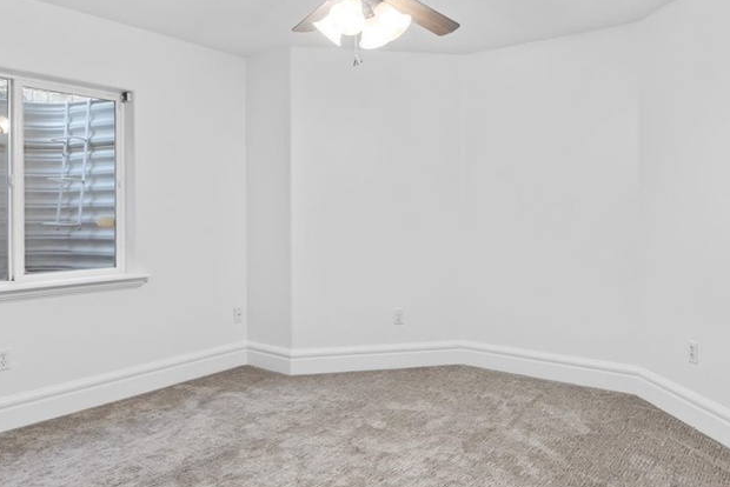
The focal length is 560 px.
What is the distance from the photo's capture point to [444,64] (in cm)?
432

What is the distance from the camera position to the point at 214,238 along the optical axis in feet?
14.9

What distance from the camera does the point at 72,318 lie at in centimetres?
383

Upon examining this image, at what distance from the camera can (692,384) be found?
10.1 ft

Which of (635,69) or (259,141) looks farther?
(259,141)

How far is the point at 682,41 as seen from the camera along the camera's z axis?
9.98 ft

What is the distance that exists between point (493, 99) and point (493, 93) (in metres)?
0.05

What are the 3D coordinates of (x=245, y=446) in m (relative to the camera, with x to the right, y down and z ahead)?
(-0.60, 1.06, 3.12)

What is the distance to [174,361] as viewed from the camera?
4312mm

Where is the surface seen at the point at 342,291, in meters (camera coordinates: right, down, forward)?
(-0.15, 0.36, 4.40)

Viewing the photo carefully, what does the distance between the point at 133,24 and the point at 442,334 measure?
3.11 metres

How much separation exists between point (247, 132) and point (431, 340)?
2226mm

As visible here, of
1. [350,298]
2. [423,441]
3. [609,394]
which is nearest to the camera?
[423,441]

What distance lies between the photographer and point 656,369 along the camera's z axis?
342cm

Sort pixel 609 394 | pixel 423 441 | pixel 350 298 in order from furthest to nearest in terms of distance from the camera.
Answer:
pixel 350 298
pixel 609 394
pixel 423 441

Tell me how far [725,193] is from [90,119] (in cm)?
398

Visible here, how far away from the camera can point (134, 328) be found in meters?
4.12

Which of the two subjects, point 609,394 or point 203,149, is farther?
point 203,149

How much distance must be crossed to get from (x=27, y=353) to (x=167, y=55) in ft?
7.00

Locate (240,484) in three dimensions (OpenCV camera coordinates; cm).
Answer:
(-54, 108, 269)

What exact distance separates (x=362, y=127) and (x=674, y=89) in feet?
7.29

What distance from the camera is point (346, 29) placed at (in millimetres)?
2482

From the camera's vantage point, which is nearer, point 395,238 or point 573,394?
point 573,394
